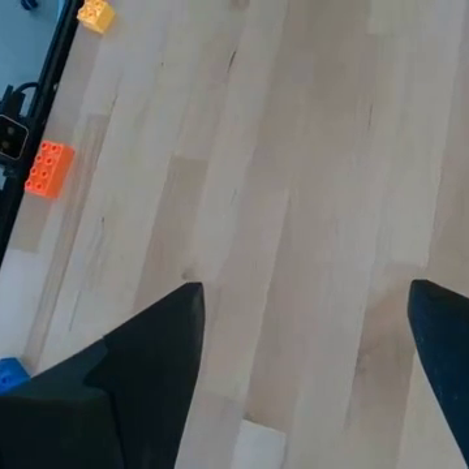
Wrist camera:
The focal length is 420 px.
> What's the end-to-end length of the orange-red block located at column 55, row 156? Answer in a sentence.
It's 0.063 meters long.
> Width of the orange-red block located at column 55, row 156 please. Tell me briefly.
Around 0.038 meters, I'd say.
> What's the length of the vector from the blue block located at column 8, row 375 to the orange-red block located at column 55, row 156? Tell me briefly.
~0.245 meters
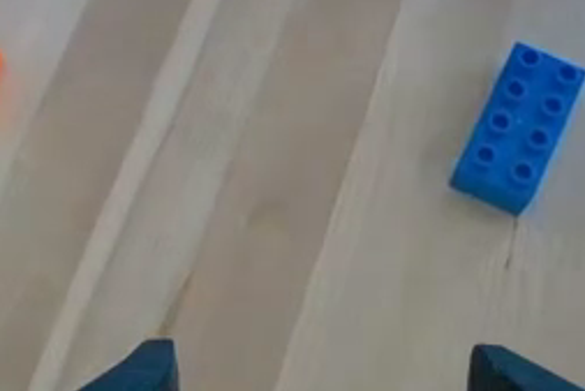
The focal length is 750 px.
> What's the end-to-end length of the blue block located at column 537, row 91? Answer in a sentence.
It's 0.067 meters long.
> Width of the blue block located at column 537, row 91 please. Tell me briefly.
Around 0.031 meters, I'd say.
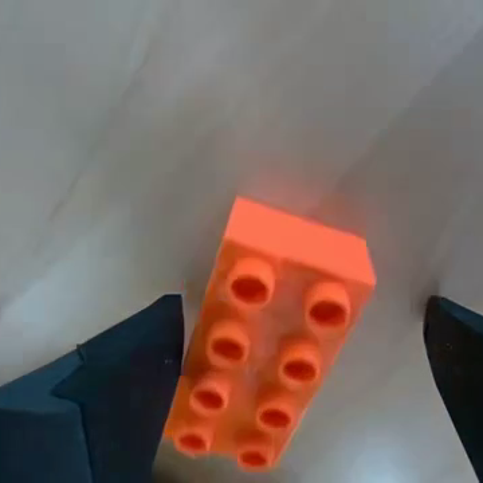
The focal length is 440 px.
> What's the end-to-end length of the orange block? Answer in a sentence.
It's 0.061 meters long.
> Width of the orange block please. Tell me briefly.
Around 0.030 meters, I'd say.
